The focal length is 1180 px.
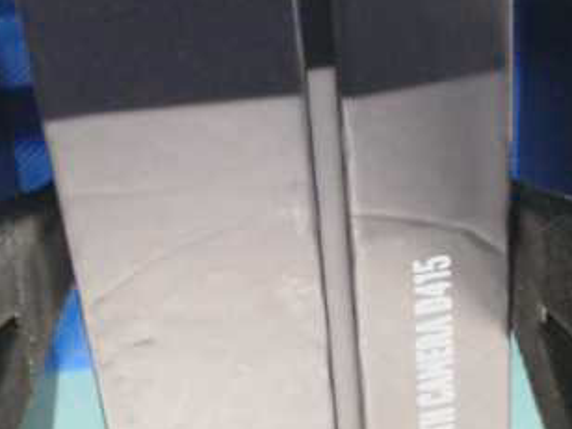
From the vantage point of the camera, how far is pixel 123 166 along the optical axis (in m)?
0.135

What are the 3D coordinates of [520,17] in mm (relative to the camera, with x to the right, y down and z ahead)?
(46, -39, 234)

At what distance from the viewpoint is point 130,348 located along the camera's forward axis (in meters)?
0.149

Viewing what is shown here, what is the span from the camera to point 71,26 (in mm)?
124

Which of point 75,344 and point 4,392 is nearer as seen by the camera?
point 4,392

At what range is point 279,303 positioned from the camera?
147 millimetres

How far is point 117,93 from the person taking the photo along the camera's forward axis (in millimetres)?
129

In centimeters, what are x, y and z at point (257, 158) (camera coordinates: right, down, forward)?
(-0.3, -0.6, 13.5)

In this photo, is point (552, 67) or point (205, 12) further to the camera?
point (552, 67)

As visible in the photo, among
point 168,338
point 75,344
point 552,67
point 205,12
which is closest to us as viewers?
point 205,12

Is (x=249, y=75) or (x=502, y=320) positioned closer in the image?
(x=249, y=75)

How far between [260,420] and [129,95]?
0.167 feet

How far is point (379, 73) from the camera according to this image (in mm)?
132

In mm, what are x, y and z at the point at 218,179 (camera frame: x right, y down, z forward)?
(-8, -4, 136)

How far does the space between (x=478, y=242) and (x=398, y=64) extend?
0.028 m

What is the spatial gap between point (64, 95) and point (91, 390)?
16.1 cm

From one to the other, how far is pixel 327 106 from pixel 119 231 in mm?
29

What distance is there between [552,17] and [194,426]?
0.336 feet

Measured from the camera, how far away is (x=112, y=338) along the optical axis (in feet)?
0.487

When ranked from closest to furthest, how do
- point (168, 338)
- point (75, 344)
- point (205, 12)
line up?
point (205, 12), point (168, 338), point (75, 344)

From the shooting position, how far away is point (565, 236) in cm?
13.2

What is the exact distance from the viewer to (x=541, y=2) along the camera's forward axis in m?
0.218

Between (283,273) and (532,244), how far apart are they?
30 millimetres
